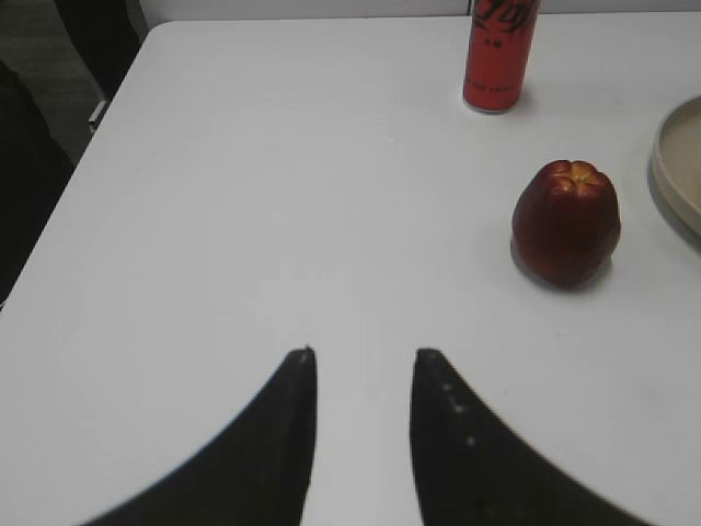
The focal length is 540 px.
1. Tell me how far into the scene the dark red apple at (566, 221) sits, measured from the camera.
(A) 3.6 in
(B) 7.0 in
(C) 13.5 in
C
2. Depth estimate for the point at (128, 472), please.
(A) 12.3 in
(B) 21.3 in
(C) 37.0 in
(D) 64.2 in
A
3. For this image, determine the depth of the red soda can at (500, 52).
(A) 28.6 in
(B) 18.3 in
B
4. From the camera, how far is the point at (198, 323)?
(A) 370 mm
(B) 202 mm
A
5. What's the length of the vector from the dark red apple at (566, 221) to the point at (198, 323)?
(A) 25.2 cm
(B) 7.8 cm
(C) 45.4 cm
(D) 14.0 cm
A
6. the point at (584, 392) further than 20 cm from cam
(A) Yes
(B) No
A
